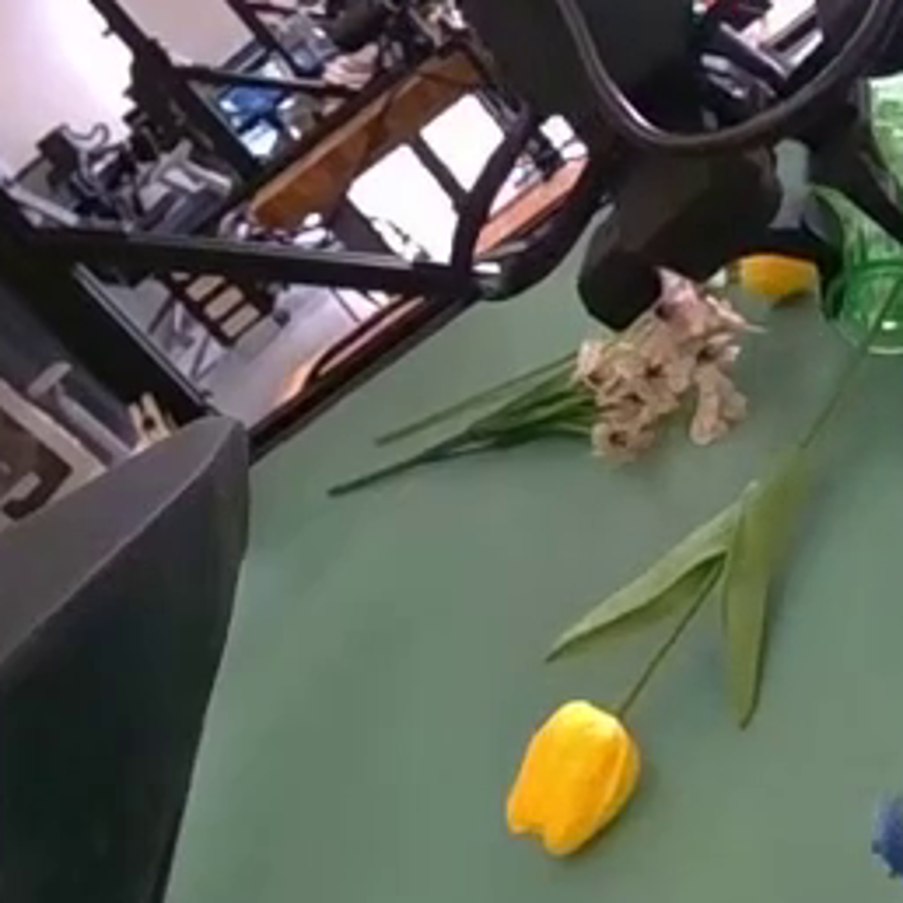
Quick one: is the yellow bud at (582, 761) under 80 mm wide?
Yes.

